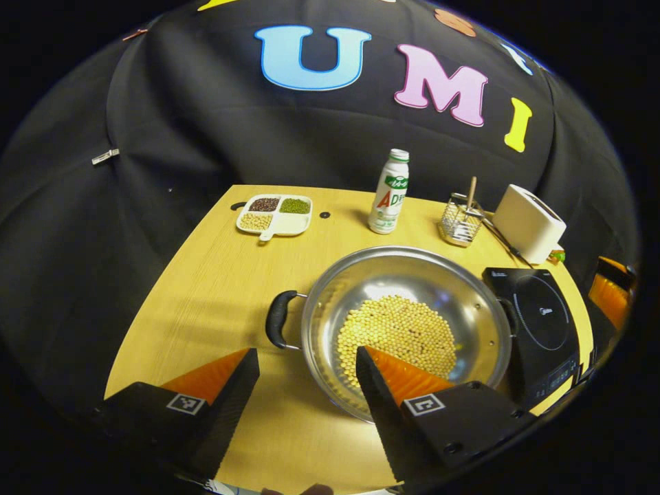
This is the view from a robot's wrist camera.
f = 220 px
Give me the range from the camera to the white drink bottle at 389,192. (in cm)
About 42.1 cm.

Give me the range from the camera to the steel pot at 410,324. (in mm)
Maybe 304 mm.

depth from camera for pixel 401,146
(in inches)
24.7 in from the camera.

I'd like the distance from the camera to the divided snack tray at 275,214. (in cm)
It's 47.4 cm away.

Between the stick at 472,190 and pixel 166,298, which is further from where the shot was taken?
the stick at 472,190

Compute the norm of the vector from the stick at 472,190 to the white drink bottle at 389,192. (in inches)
Straight line: 10.6 in.

